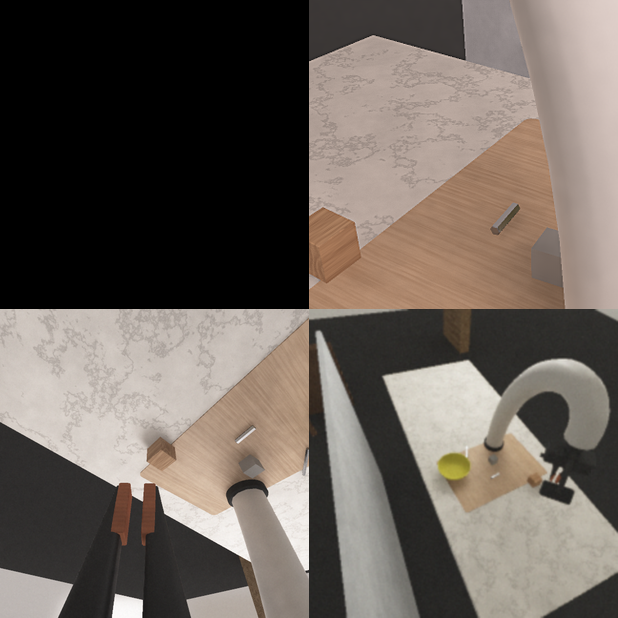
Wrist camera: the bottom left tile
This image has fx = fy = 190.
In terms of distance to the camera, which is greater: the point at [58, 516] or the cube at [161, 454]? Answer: The point at [58, 516].
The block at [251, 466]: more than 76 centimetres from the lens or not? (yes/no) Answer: No.
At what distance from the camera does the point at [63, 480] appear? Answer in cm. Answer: 176.4 centimetres.
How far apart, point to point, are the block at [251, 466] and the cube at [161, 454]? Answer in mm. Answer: 176 millimetres.
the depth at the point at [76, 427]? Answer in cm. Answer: 33.0 centimetres.
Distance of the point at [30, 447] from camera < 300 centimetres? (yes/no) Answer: Yes.
